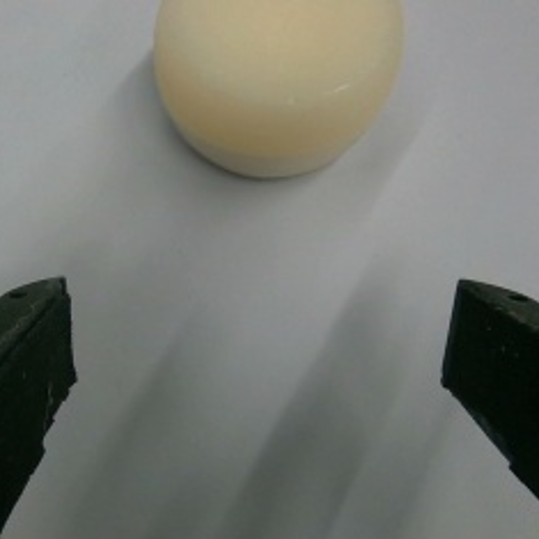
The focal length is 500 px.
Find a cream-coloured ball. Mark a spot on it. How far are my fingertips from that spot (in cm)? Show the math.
Where the fingertips would meet: at (258, 308), depth ≈ 11.4 cm
Cream-coloured ball: at (278, 67), depth ≈ 11.9 cm
Forward = object depth - fingertip depth = 11.9 - 11.4 = 0.5 cm
Right of the fingertips ≈ 0.5 cm
Down from the fingertips ≈ -5.7 cm
Straight-line distance = sqrt(forward^2 + right^2 + down^2) = sqrt(0.5^2 + 0.5^2 + (-5.7)^2) = 5.7 cm
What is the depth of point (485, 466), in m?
0.125
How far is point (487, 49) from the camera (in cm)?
16.5
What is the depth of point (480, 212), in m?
0.147
